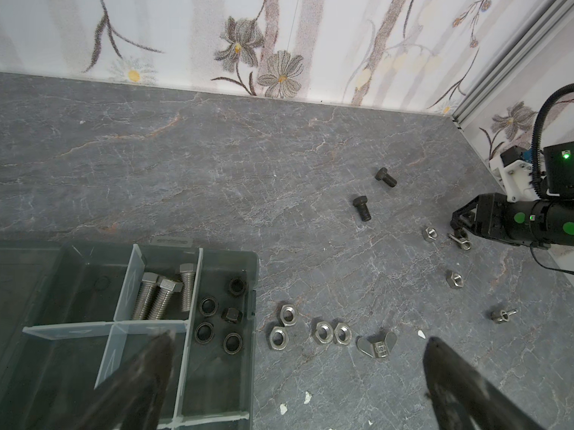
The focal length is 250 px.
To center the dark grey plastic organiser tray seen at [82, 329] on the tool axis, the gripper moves 193mm left and 110mm down.
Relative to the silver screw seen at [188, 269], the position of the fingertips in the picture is lower.
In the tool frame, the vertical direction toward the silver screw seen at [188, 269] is down.
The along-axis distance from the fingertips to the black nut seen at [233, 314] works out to 142mm.
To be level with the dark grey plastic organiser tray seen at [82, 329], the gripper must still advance 97mm.
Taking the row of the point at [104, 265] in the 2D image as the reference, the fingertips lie below it.
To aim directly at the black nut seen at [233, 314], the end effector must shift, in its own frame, down.
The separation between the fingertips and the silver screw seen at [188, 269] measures 238mm.
